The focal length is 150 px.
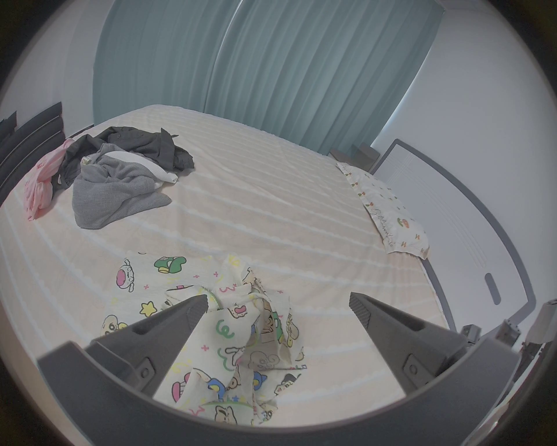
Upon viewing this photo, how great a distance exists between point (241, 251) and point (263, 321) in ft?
0.489

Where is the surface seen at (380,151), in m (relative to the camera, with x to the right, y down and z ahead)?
(0.985, -0.683, 1.183)

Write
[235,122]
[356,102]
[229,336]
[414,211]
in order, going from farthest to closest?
[356,102] > [235,122] > [414,211] > [229,336]

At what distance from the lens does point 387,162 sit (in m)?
1.057

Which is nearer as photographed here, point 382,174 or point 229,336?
point 229,336

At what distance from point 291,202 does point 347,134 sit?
1.361 m

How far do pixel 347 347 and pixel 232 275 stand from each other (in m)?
0.268

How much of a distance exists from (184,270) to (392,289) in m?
0.559

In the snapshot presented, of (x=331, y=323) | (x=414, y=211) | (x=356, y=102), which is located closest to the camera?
(x=331, y=323)

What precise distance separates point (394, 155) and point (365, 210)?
819 mm

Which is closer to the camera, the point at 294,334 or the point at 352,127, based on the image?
the point at 294,334

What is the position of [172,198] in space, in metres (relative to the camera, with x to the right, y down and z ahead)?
(-0.252, -0.058, 0.314)

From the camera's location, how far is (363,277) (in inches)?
14.73

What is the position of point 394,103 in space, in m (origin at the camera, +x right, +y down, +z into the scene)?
(1.125, -1.142, 0.958)

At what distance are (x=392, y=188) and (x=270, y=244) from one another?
3.670ft

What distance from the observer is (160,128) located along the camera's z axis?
0.535 m

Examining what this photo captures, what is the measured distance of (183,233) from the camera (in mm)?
270

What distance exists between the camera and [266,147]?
0.774m

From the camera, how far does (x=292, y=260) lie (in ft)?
1.082

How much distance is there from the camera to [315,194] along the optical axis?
591 millimetres

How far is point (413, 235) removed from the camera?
0.546m

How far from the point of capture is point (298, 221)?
1.410 feet

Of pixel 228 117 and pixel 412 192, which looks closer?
pixel 412 192
